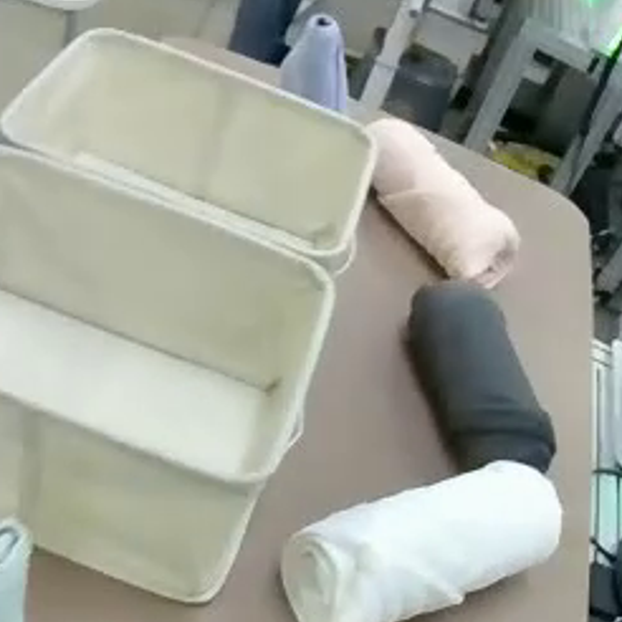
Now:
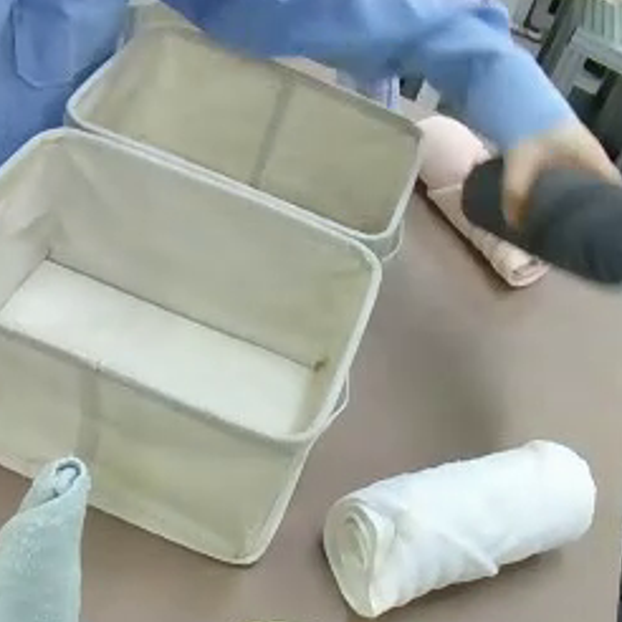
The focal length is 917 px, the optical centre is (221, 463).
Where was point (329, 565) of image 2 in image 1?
[288, 600]
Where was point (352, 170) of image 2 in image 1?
[301, 179]
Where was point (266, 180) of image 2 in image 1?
[213, 191]
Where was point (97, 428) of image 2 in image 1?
[40, 467]
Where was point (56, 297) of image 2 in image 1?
out of view
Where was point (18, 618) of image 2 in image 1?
out of view
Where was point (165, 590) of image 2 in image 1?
out of view
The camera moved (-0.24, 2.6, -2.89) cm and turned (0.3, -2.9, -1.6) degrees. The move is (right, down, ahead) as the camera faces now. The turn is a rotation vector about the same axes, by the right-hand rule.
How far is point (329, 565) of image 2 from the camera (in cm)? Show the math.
Same point in image 1: (288, 600)
Lens distortion: small
Without the rotation = (288, 600) rotated by (-0.3, 2.9, 1.6) degrees = (331, 608)
Parallax in y = 608 - 565 = 43 px
Pixels from centre = 608 - 463 = 145 px
Depth = (focal length × move down - pixels from centre × move ahead) / parallax = (917 × 2.6 - 145 × (-2.89)) / 43 = (2384.2 - (-419.05)) / 43 = 2803.25 / 43 = 65.2 cm
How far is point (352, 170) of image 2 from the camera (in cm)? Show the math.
Same point in image 1: (301, 179)
Lens distortion: too large to triangulate
Depth by eye ≈ 86.1 cm
